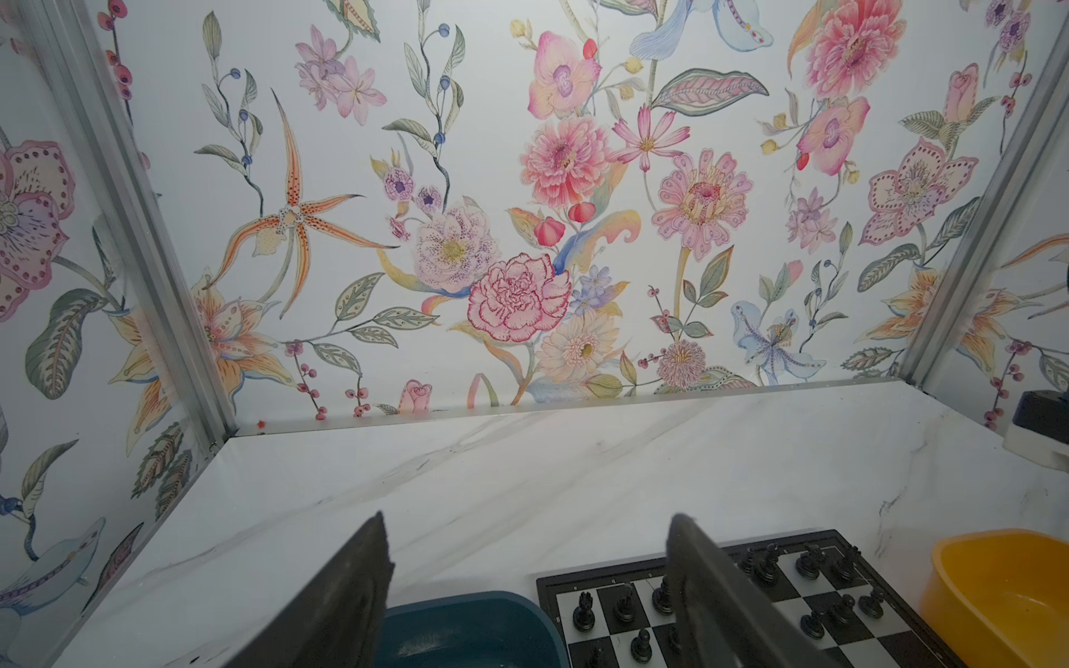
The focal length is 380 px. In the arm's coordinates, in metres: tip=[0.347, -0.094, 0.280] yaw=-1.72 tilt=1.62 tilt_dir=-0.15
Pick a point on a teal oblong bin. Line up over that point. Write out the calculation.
Teal oblong bin: pixel (480, 629)
Where the gripper would land: below the picture
Offset right in the picture ≈ -0.028 m
Offset up in the picture ≈ 0.110 m
Picture right, in the arm's axes = (cos(yaw), sin(yaw)) = (cos(-1.72), sin(-1.72)) = (-0.149, -0.989)
Picture up, in the arm's axes = (-sin(yaw), cos(yaw)) = (0.989, -0.149)
Move = offset right × picture right + offset up × picture up = -0.028 × (-0.149, -0.989) + 0.110 × (0.989, -0.149) = (0.113, 0.011) m
Target = tip + move = (0.347, -0.094) + (0.113, 0.011) = (0.460, -0.083) m
Distance to move = √(0.113² + 0.011²) = 0.114 m
Lined up to begin with (within 0.02 m)? 0.114 ≥ 0.02, so no
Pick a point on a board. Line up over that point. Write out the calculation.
Board: pixel (892, 641)
Where the gripper would land: below the picture
Offset right in the picture ≈ 0.303 m
Offset up in the picture ≈ 0.111 m
Picture right, in the arm's axes = (cos(yaw), sin(yaw)) = (cos(-1.72), sin(-1.72)) = (-0.149, -0.989)
Picture up, in the arm's axes = (-sin(yaw), cos(yaw)) = (0.989, -0.149)
Move = offset right × picture right + offset up × picture up = 0.303 × (-0.149, -0.989) + 0.111 × (0.989, -0.149) = (0.065, -0.316) m
Target = tip + move = (0.347, -0.094) + (0.065, -0.316) = (0.412, -0.410) m
Distance to move = √(0.065² + (-0.316)²) = 0.323 m
Lined up to begin with (within 0.02 m)? 0.323 ≥ 0.02, so no
